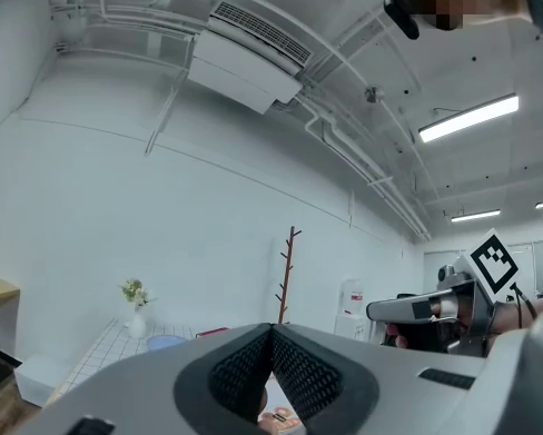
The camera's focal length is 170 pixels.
1. Tell me the distance from the viewpoint to the surface at [204, 200]. Report lengths in m.
1.34 meters
2. How much distance separates the camera from the surface at [333, 262], in m?
1.99 meters
3. At what distance from the camera does the surface at [236, 121] appear, in m?
1.73 meters
4. If you measured straight from the surface at [417, 259] to the surface at [333, 262] with a ruler, what would you get, in m?
4.16 meters
5. Which one is more distant from the lens: the surface at [194, 126] or the surface at [417, 259]?
The surface at [417, 259]
